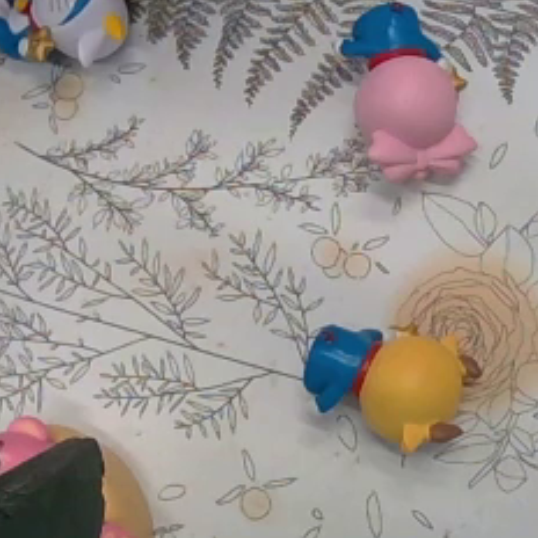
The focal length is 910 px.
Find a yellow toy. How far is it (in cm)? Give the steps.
Position in the image: (411, 379)
Edges: (310, 358), (458, 404)
Apparent size = √((458 − 310)² + (404 − 358)²) = 155 px
Physical size ≈ 4.2 cm
Depth = focal length × physical size / apparent size = 910 × 4.2 / 155 = 24.7 cm
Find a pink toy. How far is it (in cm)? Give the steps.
Position in the image: (411, 93)
Edges: (387, 3), (425, 175)
Apparent size = √((425 − 387)² + (175 − 3)²) = 176 px
Physical size ≈ 5.2 cm
Depth = focal length × physical size / apparent size = 910 × 5.2 / 176 = 26.9 cm
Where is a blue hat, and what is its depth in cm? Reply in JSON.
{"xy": [390, 28], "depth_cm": 26.2}
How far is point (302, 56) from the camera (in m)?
0.287
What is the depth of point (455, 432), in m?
0.238
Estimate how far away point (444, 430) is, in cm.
23.7
